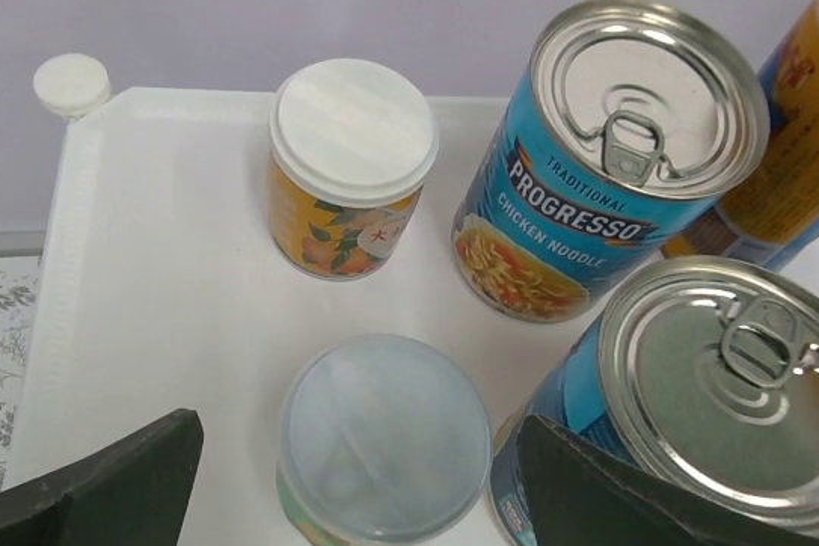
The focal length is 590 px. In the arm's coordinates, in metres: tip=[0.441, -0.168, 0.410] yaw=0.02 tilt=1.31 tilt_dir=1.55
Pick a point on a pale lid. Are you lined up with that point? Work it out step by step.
Pale lid: at (383, 442)
Where the gripper would land if lowered vertically: (340, 458)
Gap right in the image ≈ 0.013 m
Gap up in the image ≈ 0.005 m
Image right, in the arm's axes = (cos(yaw), sin(yaw)) = (cos(0.02), sin(0.02)) = (1.000, 0.020)
Image up, in the arm's axes = (-sin(yaw), cos(yaw)) = (-0.020, 1.000)
Move = gap right · image right + gap up · image up = 0.013 · (1.000, 0.020) + 0.005 · (-0.020, 1.000) = (0.013, 0.005) m
New position = tip + move = (0.441, -0.168) + (0.013, 0.005) = (0.454, -0.163) m
Distance to move = √(0.013² + 0.005²) = 0.014 m
Lined up (within 0.02 m)? 0.014 < 0.02, so yes
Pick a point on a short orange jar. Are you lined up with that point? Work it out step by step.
Short orange jar: at (352, 169)
Where the gripper would land if lowered vertically: (340, 458)
Gap right in the image ≈ 0.002 m
Gap up in the image ≈ 0.107 m
Image right, in the arm's axes = (cos(yaw), sin(yaw)) = (cos(0.02), sin(0.02)) = (1.000, 0.020)
Image up, in the arm's axes = (-sin(yaw), cos(yaw)) = (-0.020, 1.000)
Move = gap right · image right + gap up · image up = 0.002 · (1.000, 0.020) + 0.107 · (-0.020, 1.000) = (0.000, 0.107) m
New position = tip + move = (0.441, -0.168) + (0.000, 0.107) = (0.441, -0.061) m
Distance to move = √(0.000² + 0.107²) = 0.107 m
Lined up (within 0.02 m)? 0.107 ≥ 0.02, so no
